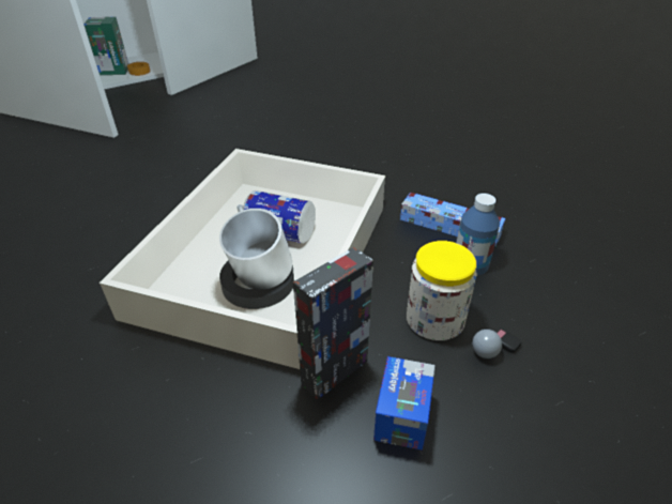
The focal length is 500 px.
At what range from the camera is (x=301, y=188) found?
39.12 inches

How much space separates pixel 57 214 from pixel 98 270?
7.89 inches

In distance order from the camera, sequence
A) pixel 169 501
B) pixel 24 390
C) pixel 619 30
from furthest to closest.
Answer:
pixel 619 30 → pixel 24 390 → pixel 169 501

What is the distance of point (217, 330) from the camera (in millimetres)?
688

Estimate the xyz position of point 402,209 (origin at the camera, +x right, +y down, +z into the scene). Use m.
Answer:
(0.124, -0.079, 0.928)

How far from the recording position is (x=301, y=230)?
842mm

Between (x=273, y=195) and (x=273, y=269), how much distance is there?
18.7 cm

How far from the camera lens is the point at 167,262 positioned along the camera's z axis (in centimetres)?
83.6

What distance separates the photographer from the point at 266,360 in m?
0.69

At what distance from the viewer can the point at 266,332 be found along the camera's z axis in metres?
0.66

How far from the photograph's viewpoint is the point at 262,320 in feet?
2.14

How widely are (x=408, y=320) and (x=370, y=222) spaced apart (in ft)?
0.72

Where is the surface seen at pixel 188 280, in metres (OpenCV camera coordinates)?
(-0.233, 0.046, 0.815)

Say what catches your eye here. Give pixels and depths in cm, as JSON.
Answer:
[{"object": "box", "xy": [403, 403], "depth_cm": 57.0}, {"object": "plug", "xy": [509, 341], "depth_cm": 70.2}]

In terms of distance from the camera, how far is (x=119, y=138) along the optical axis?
118.7 cm

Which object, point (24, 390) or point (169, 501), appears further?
point (24, 390)

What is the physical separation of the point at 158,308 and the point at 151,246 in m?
0.13

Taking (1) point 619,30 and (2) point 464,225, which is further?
(1) point 619,30
